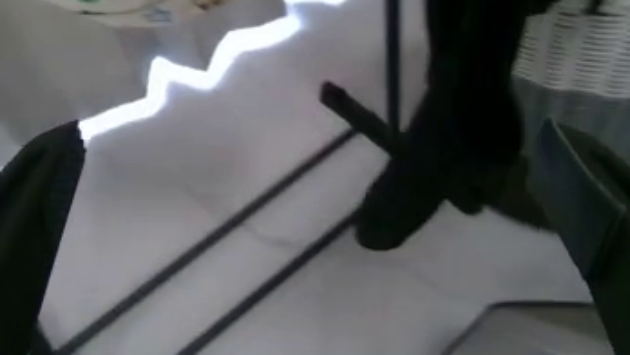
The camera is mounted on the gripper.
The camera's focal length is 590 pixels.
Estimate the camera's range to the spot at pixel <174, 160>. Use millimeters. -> 1120 mm
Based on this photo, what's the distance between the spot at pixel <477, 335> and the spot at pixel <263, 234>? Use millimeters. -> 467 mm
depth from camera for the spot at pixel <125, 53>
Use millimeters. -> 1193 mm
